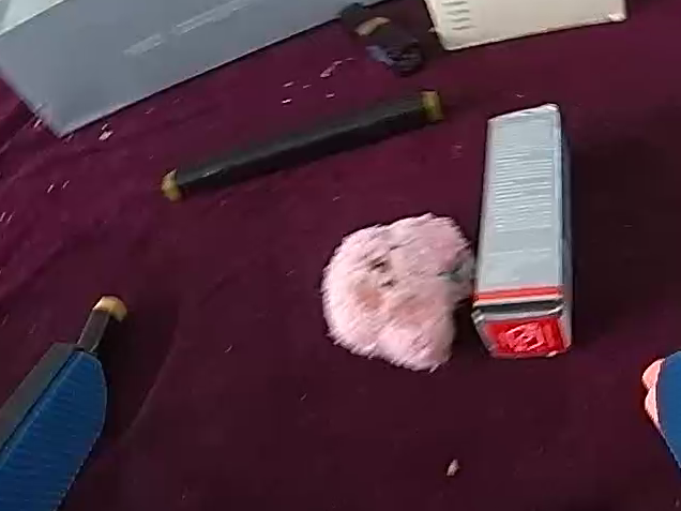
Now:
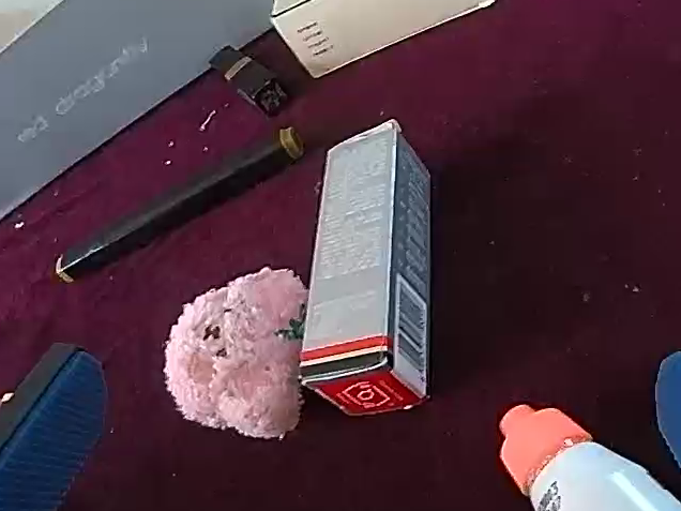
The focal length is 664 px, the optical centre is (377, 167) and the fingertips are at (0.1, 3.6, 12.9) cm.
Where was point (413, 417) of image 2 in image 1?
[554, 363]
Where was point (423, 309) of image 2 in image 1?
[569, 271]
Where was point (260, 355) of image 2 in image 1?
[427, 291]
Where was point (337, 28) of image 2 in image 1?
[482, 10]
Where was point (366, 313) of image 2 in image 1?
[541, 266]
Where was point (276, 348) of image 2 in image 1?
[439, 287]
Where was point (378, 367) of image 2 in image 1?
[551, 313]
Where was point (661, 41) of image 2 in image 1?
out of view
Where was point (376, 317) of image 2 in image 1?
[550, 270]
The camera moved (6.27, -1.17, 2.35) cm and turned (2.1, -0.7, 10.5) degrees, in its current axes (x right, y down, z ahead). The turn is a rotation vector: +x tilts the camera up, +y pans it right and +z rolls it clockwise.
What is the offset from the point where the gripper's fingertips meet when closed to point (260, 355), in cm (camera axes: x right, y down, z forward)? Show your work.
Same point in image 1: (427, 291)
Lens distortion: small
Corrected for the turn = (427, 291) rotated by (-2.1, 0.7, -10.5) degrees = (460, 304)
Parallax in x = 460 - 260 = 200 px
Pixels from centre = 460 - 377 = 83 px
Depth = (focal length * move right - pixels from centre * move ahead) / parallax = (664 * 6.27 - 83 * 2.35) / 200 = (4163.28 - 195.05) / 200 = 3968.23 / 200 = 19.8 cm
Right of the camera: about -3.6 cm
Down from the camera: about 5.8 cm
Offset = (right, down, depth) - fingertips = (-3.6, 5.8, 19.8) - (0.1, 3.6, 12.9) = (-3.7, 2.2, 6.9) cm
Between the fingers? no
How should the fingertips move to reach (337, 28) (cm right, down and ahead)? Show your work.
Same point in image 1: (482, 10)
Lens distortion: small
Corrected for the turn = (482, 10) rotated by (-2.1, 0.7, -10.5) degrees = (461, 18)
Parallax in x = 461 - 337 = 124 px
Pixels from centre = 461 - 377 = 84 px
Depth = (focal length * move right - pixels from centre * move ahead) / parallax = (664 * 6.27 - 84 * 2.35) / 124 = (4163.28 - 197.4) / 124 = 3965.88 / 124 = 32.0 cm
Right of the camera = (x - centre x) * depth / focal length = (337 - 377) * 32.0 / 664 = -1.9 cm
Down from the camera = (y - centre y) * depth / focal length = (28 - 167) * 32.0 / 664 = -6.7 cm
Offset = (right, down, depth) - fingertips = (-1.9, -6.7, 32.0) - (0.1, 3.6, 12.9) = (-2.0, -10.3, 19.1) cm
Between the fingers? no
